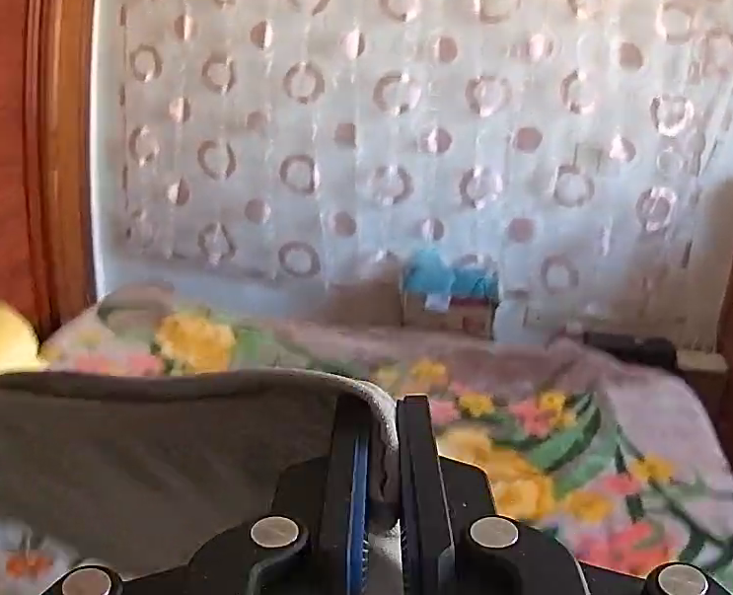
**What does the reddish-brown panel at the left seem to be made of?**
Wood

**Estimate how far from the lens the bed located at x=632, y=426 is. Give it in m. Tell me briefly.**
It's about 1.17 m away.

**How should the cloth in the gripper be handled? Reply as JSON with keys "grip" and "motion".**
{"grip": "hold firmly by the edge", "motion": "lift slowly so it doesn't snag or drag"}

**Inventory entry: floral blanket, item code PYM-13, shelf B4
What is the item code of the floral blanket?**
PYM-13

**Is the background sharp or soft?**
Soft and slightly blurry

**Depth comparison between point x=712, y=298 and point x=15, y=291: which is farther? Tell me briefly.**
Farther: point x=712, y=298

